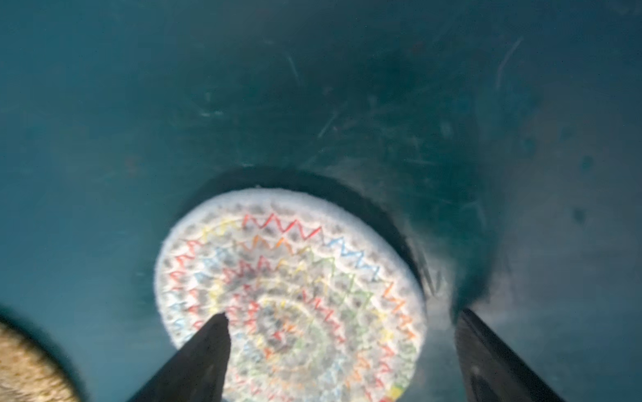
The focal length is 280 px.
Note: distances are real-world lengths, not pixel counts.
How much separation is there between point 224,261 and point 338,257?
4.3cm

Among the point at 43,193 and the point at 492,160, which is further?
the point at 43,193

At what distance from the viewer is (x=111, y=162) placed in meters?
0.108

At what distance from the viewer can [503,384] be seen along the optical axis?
70 millimetres

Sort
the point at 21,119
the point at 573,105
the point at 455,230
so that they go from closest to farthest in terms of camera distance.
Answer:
the point at 573,105 → the point at 455,230 → the point at 21,119

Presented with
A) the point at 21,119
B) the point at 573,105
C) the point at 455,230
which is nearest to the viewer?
the point at 573,105

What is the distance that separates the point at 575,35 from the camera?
0.058 m

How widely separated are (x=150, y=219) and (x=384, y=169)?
9.5 cm

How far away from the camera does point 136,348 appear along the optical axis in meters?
0.155

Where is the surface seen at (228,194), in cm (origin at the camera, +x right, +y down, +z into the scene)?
(-3.1, -0.3, 9.6)

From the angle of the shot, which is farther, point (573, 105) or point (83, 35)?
point (83, 35)

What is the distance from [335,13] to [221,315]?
0.309 feet

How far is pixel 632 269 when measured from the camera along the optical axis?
7.8 centimetres

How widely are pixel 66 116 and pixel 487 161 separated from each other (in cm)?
14.5

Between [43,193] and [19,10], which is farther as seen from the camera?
[43,193]

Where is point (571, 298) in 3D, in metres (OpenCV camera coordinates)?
(0.079, 0.028, 0.086)

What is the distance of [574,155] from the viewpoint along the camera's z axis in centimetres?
6.9

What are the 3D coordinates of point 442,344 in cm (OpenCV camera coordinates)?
(4.5, 4.9, 10.6)

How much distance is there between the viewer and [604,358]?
0.092 m

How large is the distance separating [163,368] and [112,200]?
71 mm

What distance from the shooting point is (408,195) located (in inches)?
3.33

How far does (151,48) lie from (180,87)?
14 mm

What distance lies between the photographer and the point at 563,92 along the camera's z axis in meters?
0.064
